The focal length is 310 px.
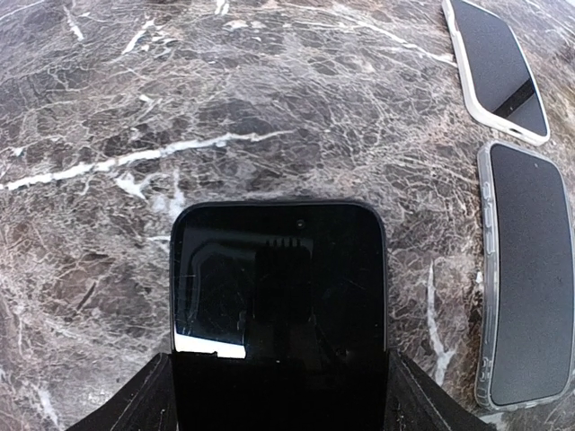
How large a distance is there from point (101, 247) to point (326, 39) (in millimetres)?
183

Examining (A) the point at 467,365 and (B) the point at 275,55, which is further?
(B) the point at 275,55

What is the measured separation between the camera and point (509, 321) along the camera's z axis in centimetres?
11.7

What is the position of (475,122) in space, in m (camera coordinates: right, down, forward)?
(0.128, -0.061, 0.166)

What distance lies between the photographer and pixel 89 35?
0.179 meters

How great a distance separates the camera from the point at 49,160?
144 millimetres

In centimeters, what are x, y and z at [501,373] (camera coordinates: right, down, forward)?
(10.8, 7.6, 10.9)

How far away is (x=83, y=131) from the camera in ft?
0.494

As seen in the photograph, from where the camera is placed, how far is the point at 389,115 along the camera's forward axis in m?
0.162

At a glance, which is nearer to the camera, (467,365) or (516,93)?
(467,365)

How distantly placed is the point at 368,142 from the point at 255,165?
61mm

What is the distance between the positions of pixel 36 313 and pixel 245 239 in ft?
0.383

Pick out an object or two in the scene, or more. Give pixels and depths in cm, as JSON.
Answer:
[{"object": "phone case", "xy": [530, 309], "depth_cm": 11.9}]

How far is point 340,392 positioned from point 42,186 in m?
0.184

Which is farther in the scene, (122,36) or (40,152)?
(122,36)

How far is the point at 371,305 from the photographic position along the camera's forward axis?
0.119m

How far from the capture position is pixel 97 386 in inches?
4.31

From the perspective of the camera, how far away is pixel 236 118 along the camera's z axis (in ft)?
0.511
